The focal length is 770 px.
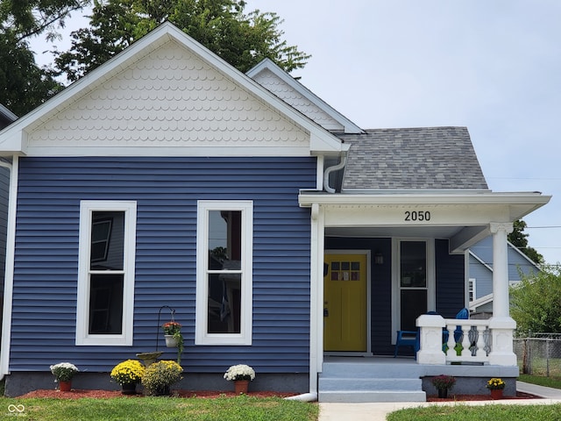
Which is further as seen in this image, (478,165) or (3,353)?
(478,165)

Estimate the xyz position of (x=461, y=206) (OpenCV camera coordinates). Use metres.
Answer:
(2.83, -0.06, 12.04)

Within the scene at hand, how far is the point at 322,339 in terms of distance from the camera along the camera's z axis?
38.8ft

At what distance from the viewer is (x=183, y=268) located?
12.1 meters

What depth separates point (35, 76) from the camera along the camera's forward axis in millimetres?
24219

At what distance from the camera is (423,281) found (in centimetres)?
1495

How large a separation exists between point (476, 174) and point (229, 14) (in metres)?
17.6

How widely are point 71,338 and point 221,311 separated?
2.36 meters

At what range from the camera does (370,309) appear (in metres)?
14.9

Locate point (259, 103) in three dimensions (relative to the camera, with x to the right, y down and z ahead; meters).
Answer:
(-0.33, -1.70, 12.28)

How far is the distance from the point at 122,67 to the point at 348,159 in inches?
198

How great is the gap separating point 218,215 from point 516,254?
28766 millimetres

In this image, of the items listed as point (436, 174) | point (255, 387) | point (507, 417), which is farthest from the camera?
point (436, 174)

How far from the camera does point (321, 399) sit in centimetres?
1128

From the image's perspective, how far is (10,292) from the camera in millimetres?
12070

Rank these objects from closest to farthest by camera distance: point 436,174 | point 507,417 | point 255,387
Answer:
1. point 507,417
2. point 255,387
3. point 436,174

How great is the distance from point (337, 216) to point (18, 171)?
512cm

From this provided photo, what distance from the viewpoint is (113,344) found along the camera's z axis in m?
11.9

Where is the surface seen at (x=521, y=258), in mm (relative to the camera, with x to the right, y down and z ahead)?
(11834, 2349, 37938)

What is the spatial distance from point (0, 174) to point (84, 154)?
18.8ft

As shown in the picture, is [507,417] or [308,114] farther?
[308,114]

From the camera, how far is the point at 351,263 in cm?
1518

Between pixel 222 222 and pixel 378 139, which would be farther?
pixel 378 139
